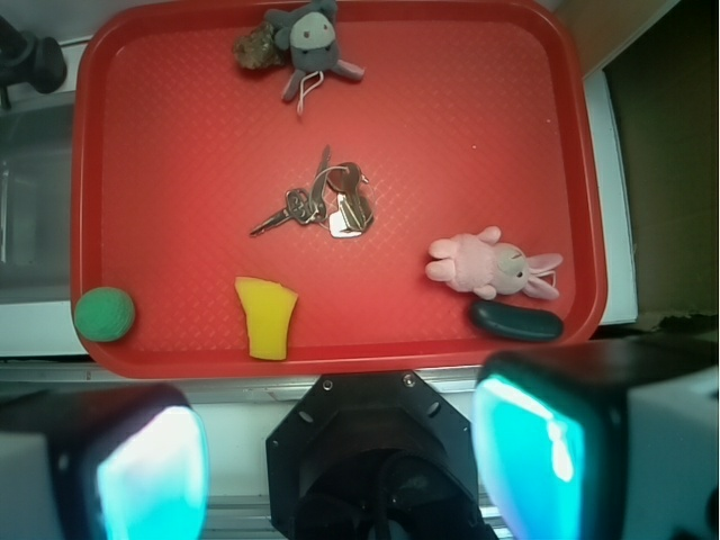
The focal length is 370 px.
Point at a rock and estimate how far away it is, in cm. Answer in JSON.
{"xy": [255, 47], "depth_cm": 27.1}
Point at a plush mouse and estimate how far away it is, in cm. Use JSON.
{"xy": [311, 41], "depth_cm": 26.1}
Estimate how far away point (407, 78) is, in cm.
29.3
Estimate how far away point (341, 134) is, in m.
0.288
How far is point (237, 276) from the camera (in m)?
0.278
